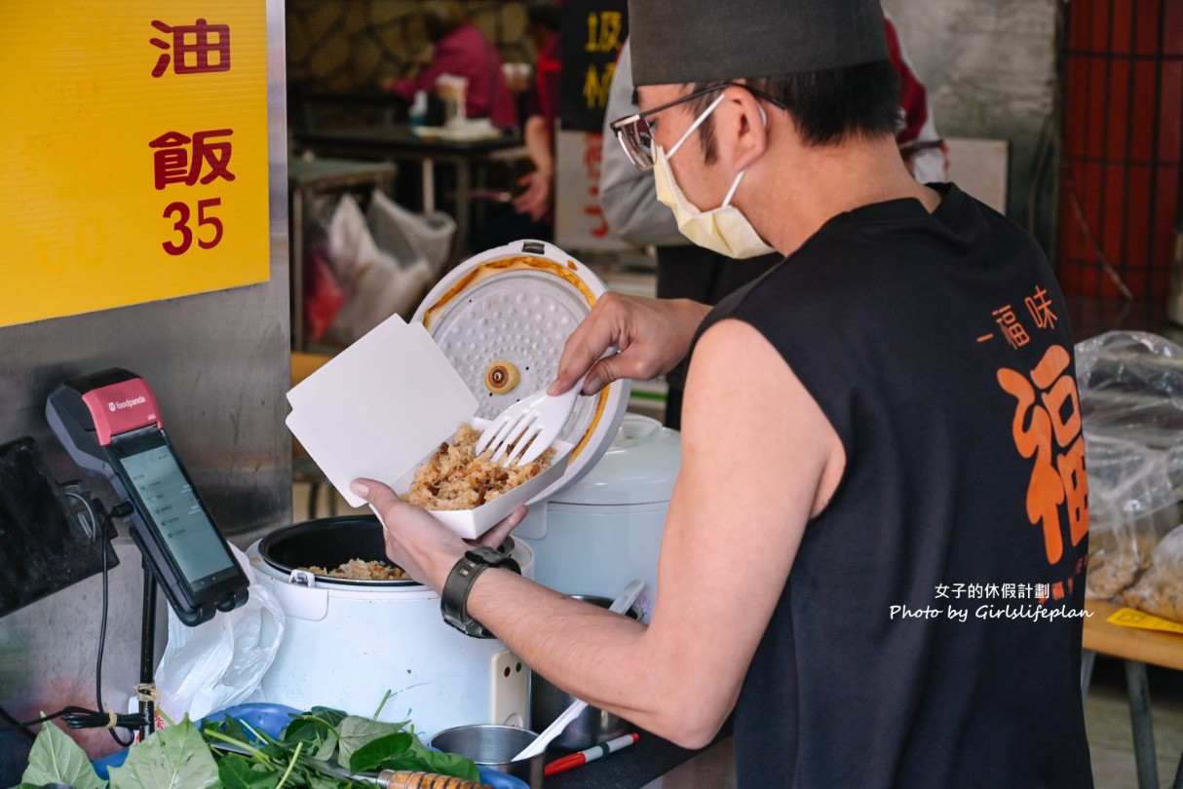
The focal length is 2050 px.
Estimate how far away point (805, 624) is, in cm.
160.0
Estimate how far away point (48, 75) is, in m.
1.753
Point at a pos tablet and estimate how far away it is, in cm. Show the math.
Location: (150, 487)
Edge pixels: (82, 379), (224, 608)
Apparent size = √((224 − 82)² + (608 − 379)²) = 269 px
Real size ≈ 23.1 cm
Depth = focal length × real size / apparent size = 2050 × 23.1 / 269 = 176.0 cm
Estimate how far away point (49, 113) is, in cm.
175.7
